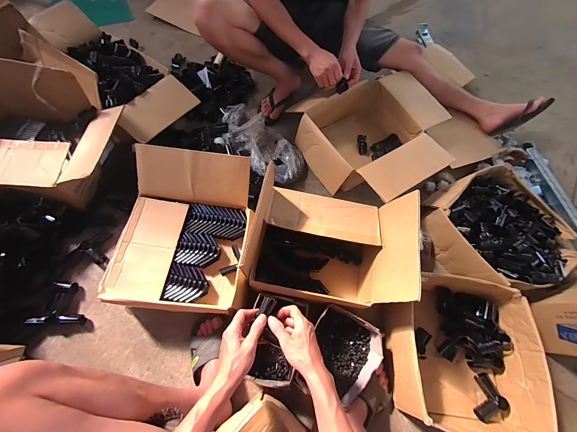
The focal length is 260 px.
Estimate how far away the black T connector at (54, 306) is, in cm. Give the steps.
Opposite edges: (23, 322), (86, 321)
Physical size ~ 17.0 cm
Apparent size = sqrt((86 - 23)**2 + (322 - 321)**2) = 63 px
Distance from the camera = focal length * physical size / apparent size = 260 * 17.0 / 63 = 70.2 cm
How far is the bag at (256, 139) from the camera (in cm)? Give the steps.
Opposite edges: (224, 111), (298, 178)
Physical size ~ 36.3 cm
Apparent size = sqrt((298 - 224)**2 + (178 - 111)**2) = 100 px
Distance from the camera = focal length * physical size / apparent size = 260 * 36.3 / 100 = 94.4 cm
